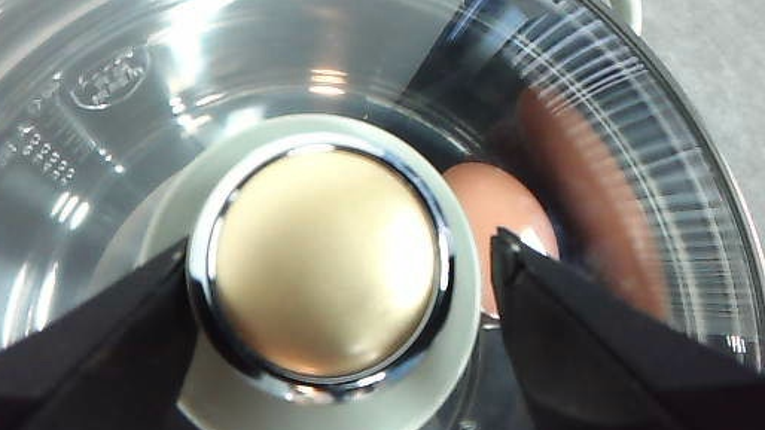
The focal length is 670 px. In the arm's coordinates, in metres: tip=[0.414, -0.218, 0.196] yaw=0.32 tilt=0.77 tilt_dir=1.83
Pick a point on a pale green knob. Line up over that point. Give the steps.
Pale green knob: pixel (326, 259)
Spot straight below the gripper: (348, 254)
Gap right in the image: about -0.004 m
Gap up in the image: about -0.004 m
Image right, in the arm's axes = (cos(yaw), sin(yaw)) = (cos(0.32), sin(0.32)) = (0.949, 0.315)
Image up, in the arm's axes = (-sin(yaw), cos(yaw)) = (-0.315, 0.949)
Move = gap right * image right + gap up * image up = -0.004 * (0.949, 0.315) + (-0.004) * (-0.315, 0.949) = (-0.003, -0.005) m
New position = tip + move = (0.414, -0.218) + (-0.003, -0.005) = (0.411, -0.223) m
Length of the move = sqrt((-0.003)^2 + (-0.005)^2) = 0.006 m
Lined up to begin with (within 0.02 m)? 0.006 < 0.02, so yes
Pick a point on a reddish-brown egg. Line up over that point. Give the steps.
Reddish-brown egg: pixel (505, 209)
Spot straight below the gripper: (348, 254)
Gap right in the image: about 0.063 m
Gap up in the image: about 0.039 m
Image right, in the arm's axes = (cos(yaw), sin(yaw)) = (cos(0.32), sin(0.32)) = (0.949, 0.315)
Image up, in the arm's axes = (-sin(yaw), cos(yaw)) = (-0.315, 0.949)
Move = gap right * image right + gap up * image up = 0.063 * (0.949, 0.315) + 0.039 * (-0.315, 0.949) = (0.048, 0.057) m
New position = tip + move = (0.414, -0.218) + (0.048, 0.057) = (0.462, -0.161) m
Length of the move = sqrt(0.048^2 + 0.057^2) = 0.075 m
Lined up to begin with (within 0.02 m)? 0.075 >= 0.02, so no
